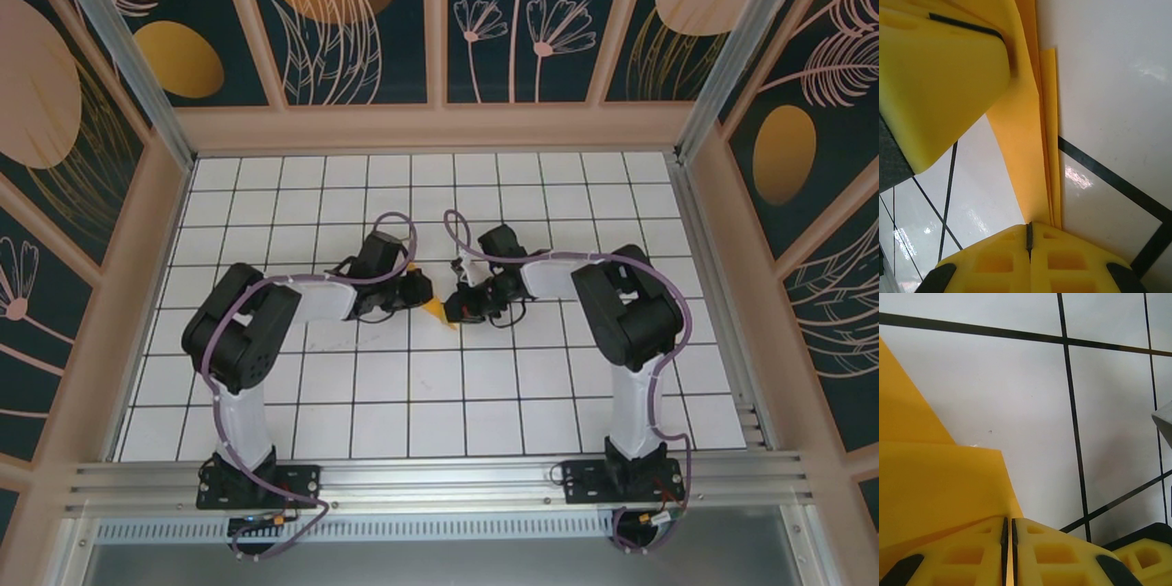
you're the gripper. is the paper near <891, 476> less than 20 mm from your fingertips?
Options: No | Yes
No
